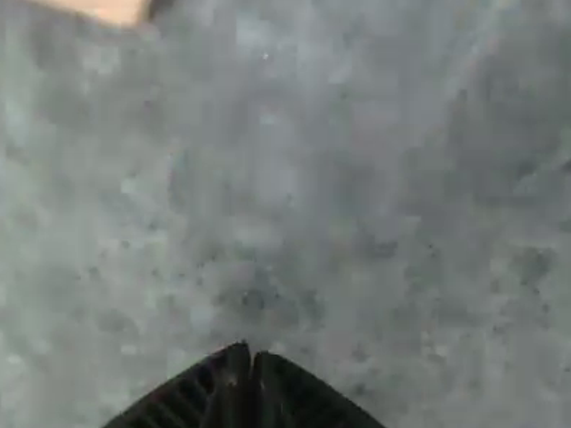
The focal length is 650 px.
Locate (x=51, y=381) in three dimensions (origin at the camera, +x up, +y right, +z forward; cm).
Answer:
(-3.2, -4.4, 12.2)

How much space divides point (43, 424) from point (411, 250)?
0.255 ft

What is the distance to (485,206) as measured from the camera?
0.116m

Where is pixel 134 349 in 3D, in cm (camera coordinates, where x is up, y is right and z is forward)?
(-2.5, -2.8, 12.1)

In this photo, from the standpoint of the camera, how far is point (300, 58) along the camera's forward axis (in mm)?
111

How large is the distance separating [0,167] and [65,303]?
26 millimetres

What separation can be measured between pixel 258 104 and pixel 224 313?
3.8 centimetres

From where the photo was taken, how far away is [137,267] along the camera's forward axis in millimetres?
117

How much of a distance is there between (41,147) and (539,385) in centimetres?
10.2

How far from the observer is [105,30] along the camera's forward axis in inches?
4.29

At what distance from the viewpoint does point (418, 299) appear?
12.0cm

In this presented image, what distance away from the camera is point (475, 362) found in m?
0.123

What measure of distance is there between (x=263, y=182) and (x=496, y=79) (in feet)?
0.142

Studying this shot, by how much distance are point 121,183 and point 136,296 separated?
21mm

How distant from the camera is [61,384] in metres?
0.123

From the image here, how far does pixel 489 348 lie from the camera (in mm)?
122

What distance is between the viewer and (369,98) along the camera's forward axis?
11.2 centimetres

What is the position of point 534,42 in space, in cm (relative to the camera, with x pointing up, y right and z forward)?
(2.8, 4.1, 11.0)
